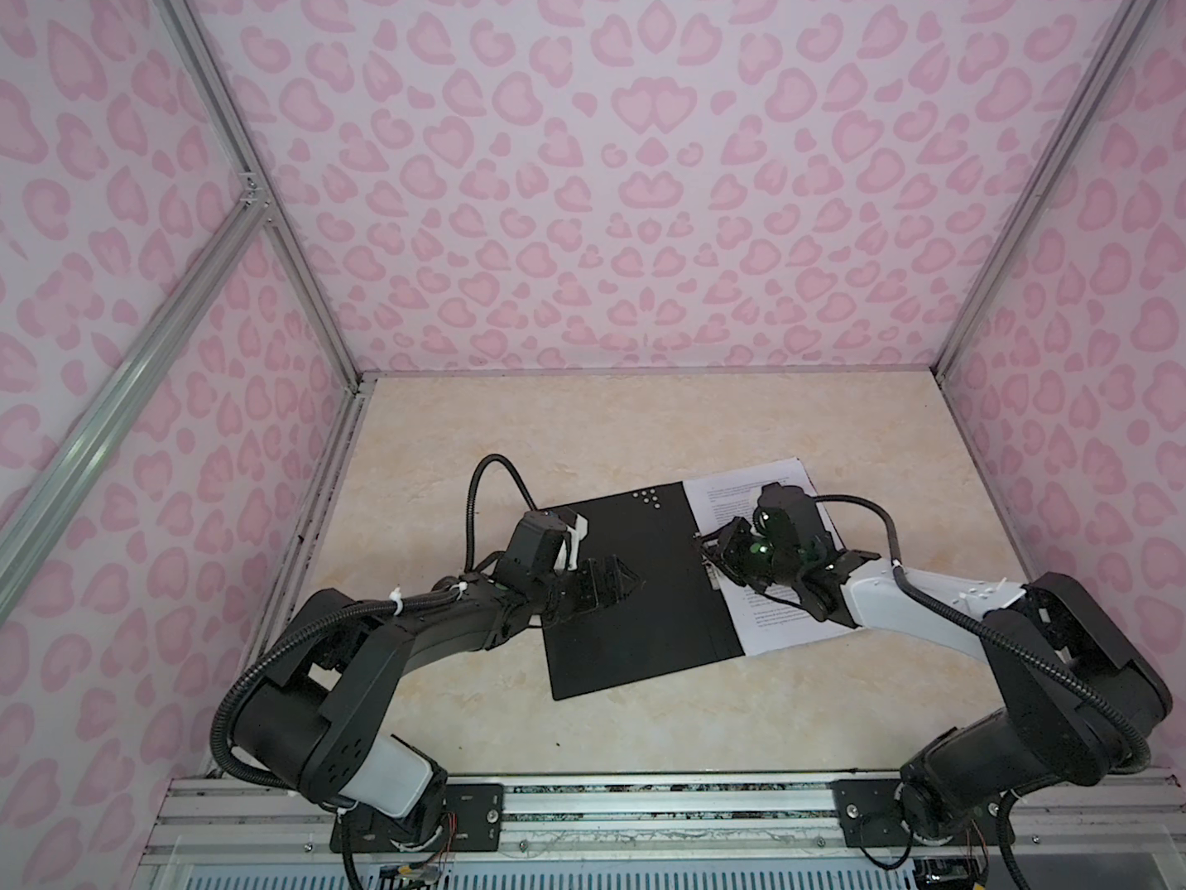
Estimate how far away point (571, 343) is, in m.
1.22
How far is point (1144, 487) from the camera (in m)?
0.82
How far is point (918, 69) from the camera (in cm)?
85.6
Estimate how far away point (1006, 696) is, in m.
0.48
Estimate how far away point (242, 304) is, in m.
0.94
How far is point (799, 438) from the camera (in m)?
1.14
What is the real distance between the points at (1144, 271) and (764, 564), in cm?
63.3
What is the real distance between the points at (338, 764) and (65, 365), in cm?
52.0
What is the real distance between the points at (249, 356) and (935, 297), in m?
1.18
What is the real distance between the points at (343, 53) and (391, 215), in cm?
23.5
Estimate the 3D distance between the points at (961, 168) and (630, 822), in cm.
103.9
